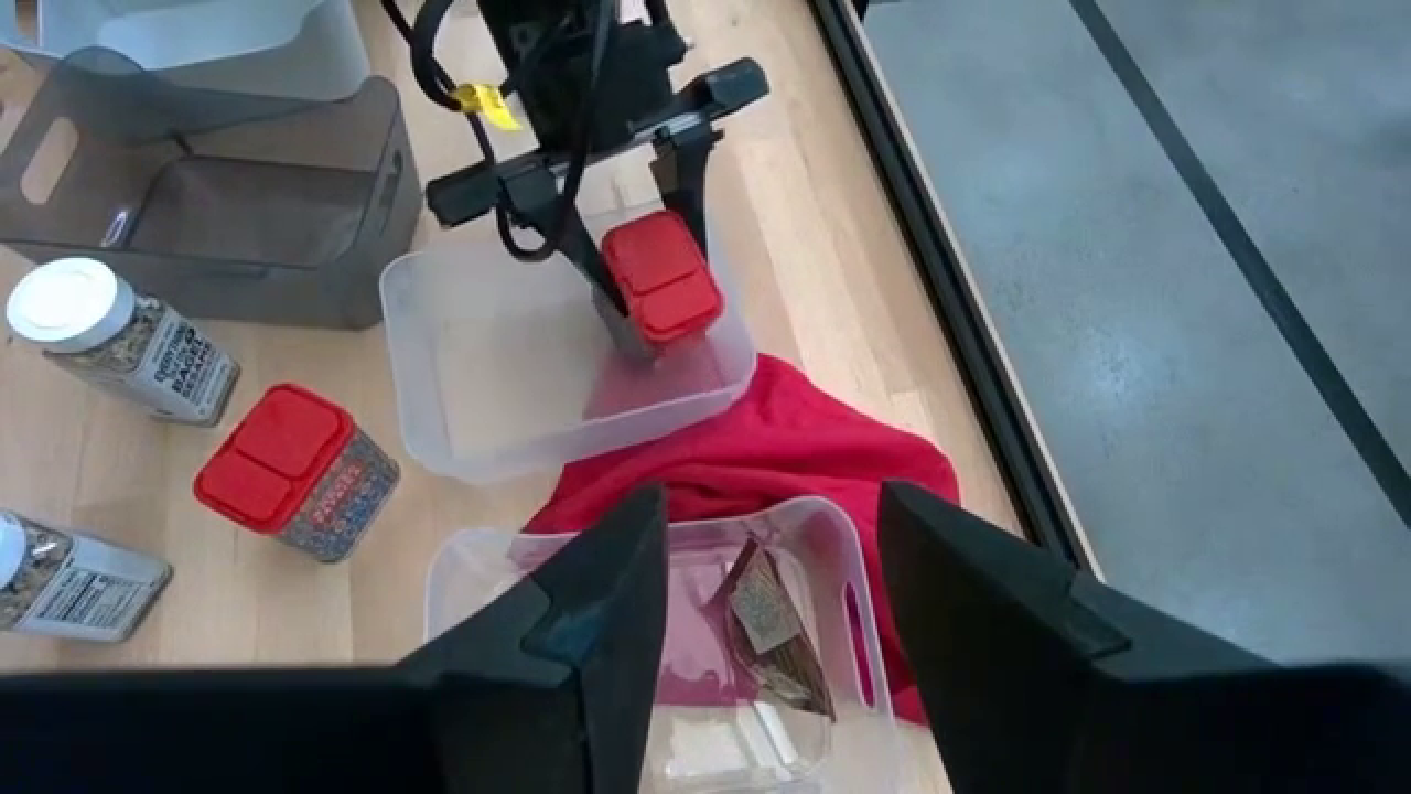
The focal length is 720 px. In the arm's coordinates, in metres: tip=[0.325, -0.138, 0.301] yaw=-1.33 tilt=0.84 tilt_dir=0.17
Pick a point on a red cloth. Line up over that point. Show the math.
Red cloth: at (790, 444)
Spot straight below the gripper: (681, 693)
Gap right in the picture ≈ 0.054 m
Gap up in the picture ≈ 0.120 m
Picture right, in the arm's axes = (cos(yaw), sin(yaw)) = (cos(-1.33), sin(-1.33)) = (0.238, -0.971)
Picture up, in the arm's axes = (-sin(yaw), cos(yaw)) = (0.971, 0.238)
Move = gap right × picture right + gap up × picture up = 0.054 × (0.238, -0.971) + 0.120 × (0.971, 0.238) = (0.129, -0.024) m
Goal = tip + move = (0.325, -0.138) + (0.129, -0.024) = (0.454, -0.162) m
Length of the move = √(0.129² + (-0.024)²) = 0.131 m
Lined up to begin with (within 0.02 m)? 0.131 ≥ 0.02, so no
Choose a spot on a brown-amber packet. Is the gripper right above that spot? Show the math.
Brown-amber packet: at (772, 647)
Spot straight below the gripper: (681, 693)
Gap right in the picture ≈ 0.039 m
Gap up in the picture ≈ 0.014 m
Picture right, in the arm's axes = (cos(yaw), sin(yaw)) = (cos(-1.33), sin(-1.33)) = (0.238, -0.971)
Picture up, in the arm's axes = (-sin(yaw), cos(yaw)) = (0.971, 0.238)
Move = gap right × picture right + gap up × picture up = 0.039 × (0.238, -0.971) + 0.014 × (0.971, 0.238) = (0.023, -0.035) m
Goal = tip + move = (0.325, -0.138) + (0.023, -0.035) = (0.348, -0.173) m
Length of the move = √(0.023² + (-0.035)²) = 0.042 m
Lined up (within 0.02 m)? 0.042 ≥ 0.02, so no
